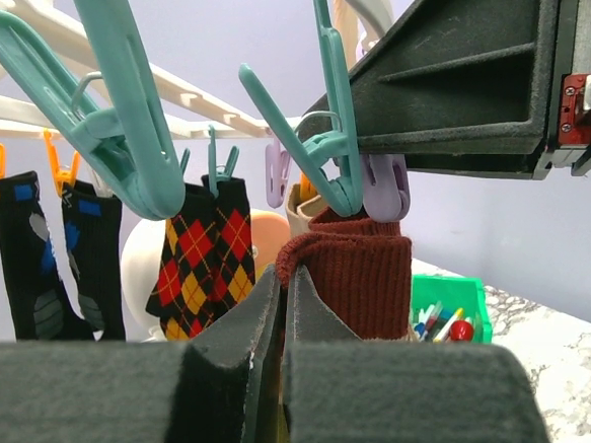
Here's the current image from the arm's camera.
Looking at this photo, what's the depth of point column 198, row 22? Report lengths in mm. Point column 198, row 22 sits about 665 mm away.
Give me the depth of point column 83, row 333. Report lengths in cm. 50.4 cm.
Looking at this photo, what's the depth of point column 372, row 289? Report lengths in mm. It's about 149 mm away.
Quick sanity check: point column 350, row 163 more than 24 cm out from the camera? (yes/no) no
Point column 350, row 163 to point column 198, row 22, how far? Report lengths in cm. The distance is about 64.4 cm.
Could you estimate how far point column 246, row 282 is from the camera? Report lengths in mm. Depth: 443 mm.
